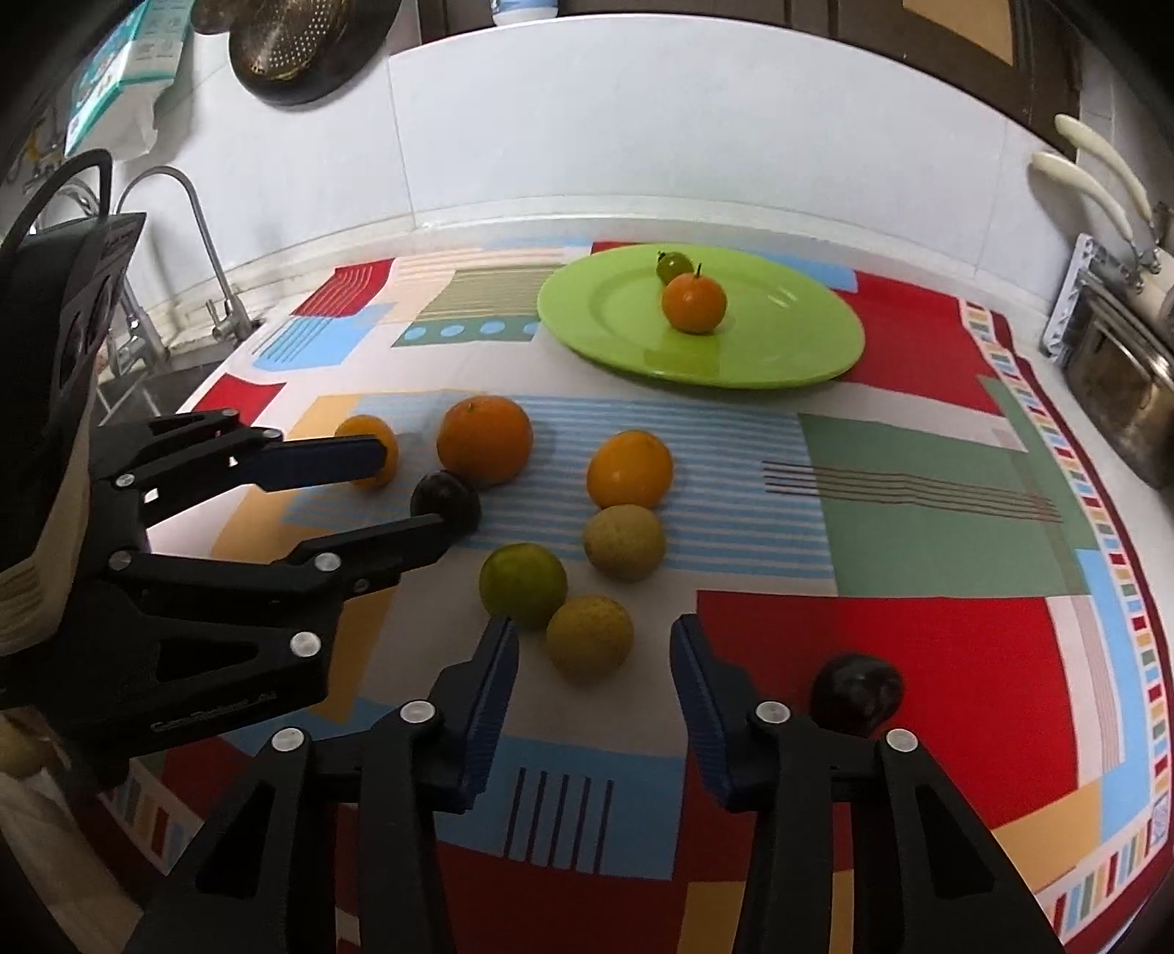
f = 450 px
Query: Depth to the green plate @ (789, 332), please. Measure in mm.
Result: Depth: 257 mm.
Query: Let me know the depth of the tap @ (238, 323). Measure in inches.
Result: Roughly 14.2 in from the viewpoint.
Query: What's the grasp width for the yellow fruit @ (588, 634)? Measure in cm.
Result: roughly 2.6 cm
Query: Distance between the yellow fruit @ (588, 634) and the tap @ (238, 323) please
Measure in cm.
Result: About 52.3 cm, straight-line.
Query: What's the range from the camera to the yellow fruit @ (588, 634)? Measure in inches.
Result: Depth: 4.9 in.
